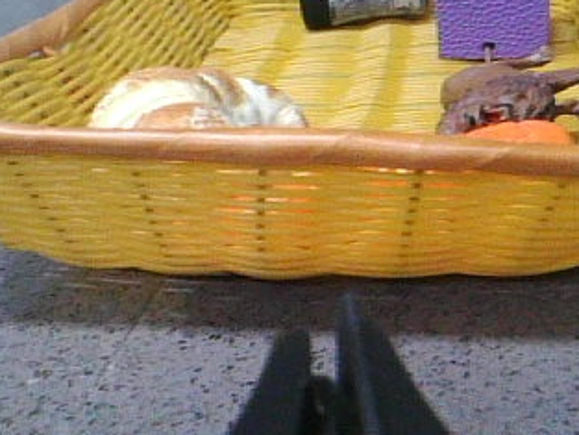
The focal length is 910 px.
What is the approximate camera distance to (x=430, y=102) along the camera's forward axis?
0.46 m

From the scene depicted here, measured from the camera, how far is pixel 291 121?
378mm

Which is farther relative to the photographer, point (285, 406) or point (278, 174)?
point (278, 174)

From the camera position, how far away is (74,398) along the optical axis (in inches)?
10.83

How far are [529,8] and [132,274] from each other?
0.27m

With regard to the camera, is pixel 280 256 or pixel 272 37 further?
pixel 272 37

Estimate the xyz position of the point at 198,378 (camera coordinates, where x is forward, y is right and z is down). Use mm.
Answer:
(279, -27, 48)

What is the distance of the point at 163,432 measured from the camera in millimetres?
259

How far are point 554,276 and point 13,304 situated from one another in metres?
0.19

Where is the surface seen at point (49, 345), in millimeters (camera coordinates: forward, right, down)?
(300, -77, 41)

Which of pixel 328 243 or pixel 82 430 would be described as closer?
pixel 82 430

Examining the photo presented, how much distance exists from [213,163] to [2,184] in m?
0.07

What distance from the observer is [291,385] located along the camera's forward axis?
97 millimetres

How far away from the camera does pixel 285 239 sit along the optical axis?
0.28 metres

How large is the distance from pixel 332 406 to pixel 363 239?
0.19 metres

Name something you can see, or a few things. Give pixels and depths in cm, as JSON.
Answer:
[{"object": "yellow basket", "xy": [322, 206], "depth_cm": 27.2}]

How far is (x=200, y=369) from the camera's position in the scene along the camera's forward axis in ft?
0.93

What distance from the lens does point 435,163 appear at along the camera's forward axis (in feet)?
0.81
